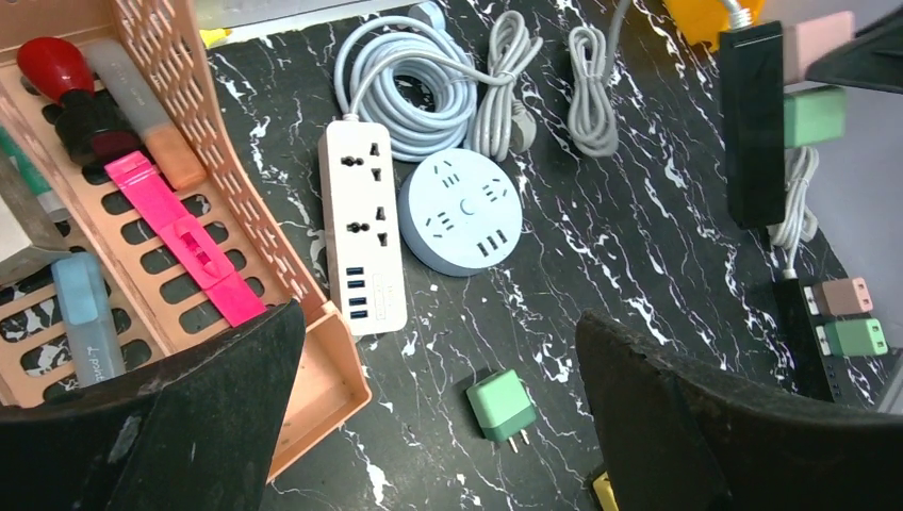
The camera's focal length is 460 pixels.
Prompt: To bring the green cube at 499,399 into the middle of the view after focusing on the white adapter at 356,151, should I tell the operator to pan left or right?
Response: right

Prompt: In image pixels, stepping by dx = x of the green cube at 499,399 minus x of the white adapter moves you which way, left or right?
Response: right

